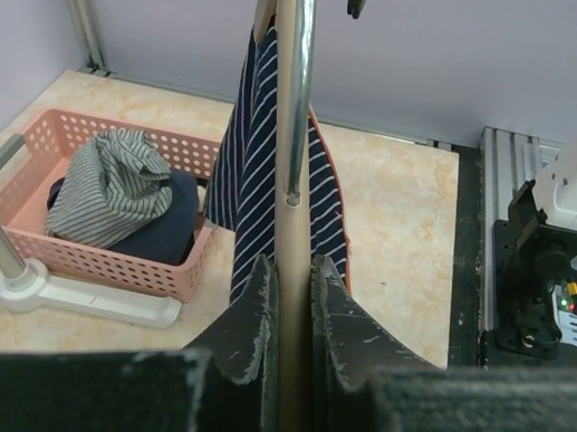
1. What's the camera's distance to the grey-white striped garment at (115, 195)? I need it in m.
0.530 metres
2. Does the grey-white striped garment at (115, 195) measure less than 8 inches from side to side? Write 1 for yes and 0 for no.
1
